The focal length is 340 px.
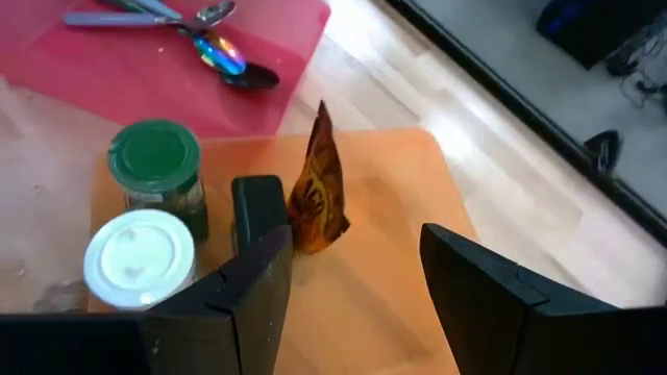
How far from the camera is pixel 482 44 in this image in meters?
2.077

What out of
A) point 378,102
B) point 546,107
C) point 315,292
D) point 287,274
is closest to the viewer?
point 287,274

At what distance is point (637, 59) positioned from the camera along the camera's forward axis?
90.12 inches

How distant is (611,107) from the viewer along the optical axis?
7.017ft

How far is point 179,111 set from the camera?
315 millimetres

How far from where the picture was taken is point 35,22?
0.308 m

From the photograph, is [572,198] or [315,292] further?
[572,198]

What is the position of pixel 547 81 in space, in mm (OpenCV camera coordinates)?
(1326, -642, 2080)

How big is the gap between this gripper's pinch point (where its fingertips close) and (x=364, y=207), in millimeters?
211

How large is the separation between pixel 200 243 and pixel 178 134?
11.1 centimetres

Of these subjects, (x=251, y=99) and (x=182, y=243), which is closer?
(x=182, y=243)

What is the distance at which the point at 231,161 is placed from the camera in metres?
0.304

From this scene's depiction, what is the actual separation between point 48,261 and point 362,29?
16.00 inches

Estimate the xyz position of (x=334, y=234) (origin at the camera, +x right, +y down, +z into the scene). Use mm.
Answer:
(0, 28, 194)

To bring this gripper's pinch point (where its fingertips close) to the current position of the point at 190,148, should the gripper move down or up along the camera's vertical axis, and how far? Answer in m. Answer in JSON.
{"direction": "up", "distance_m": 0.038}

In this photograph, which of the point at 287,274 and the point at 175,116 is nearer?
the point at 287,274

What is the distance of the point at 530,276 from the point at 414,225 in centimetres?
25.8

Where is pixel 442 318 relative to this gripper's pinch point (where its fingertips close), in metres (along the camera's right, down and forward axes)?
(0.019, 0.018, -0.017)

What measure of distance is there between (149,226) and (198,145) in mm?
50

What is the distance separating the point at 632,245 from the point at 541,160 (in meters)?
0.138

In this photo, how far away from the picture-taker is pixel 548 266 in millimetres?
345

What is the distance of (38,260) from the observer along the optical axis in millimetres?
231

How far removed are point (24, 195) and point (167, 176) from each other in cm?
16.3

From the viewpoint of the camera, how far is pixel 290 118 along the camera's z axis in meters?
0.345

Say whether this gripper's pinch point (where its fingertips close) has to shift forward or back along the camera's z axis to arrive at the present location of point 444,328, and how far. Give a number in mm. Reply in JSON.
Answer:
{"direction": "back", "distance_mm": 18}

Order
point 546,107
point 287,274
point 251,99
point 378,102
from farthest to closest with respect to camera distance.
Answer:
point 546,107
point 378,102
point 251,99
point 287,274

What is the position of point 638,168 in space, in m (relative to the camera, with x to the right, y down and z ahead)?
(1.744, -0.098, 1.918)
